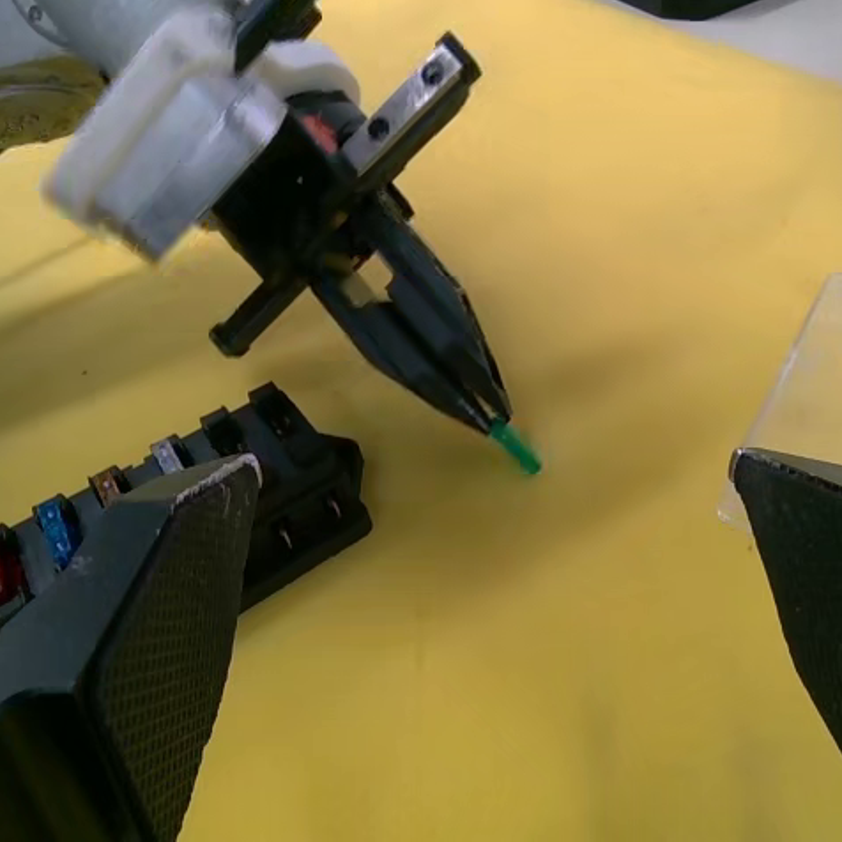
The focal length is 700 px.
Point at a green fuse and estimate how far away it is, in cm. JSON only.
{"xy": [503, 434], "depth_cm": 20.3}
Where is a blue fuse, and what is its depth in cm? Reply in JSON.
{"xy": [55, 515], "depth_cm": 17.4}
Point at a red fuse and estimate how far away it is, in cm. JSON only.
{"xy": [0, 575], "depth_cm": 16.4}
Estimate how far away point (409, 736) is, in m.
0.160
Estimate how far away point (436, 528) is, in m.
0.197
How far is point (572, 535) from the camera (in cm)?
18.9
